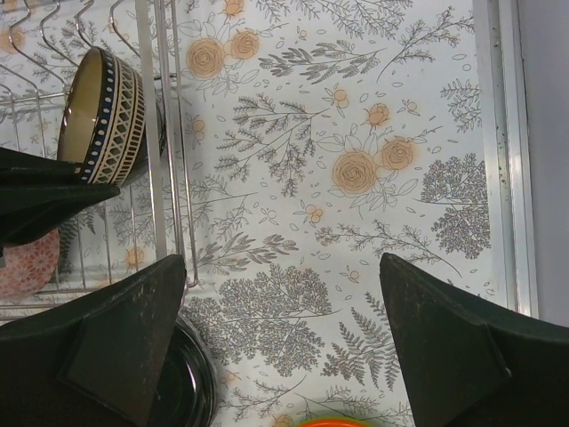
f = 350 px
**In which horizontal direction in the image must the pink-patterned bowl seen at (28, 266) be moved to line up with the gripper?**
Right.

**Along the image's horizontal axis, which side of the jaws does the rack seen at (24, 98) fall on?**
Left.

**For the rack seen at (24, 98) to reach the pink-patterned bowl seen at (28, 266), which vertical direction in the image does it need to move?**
Down.

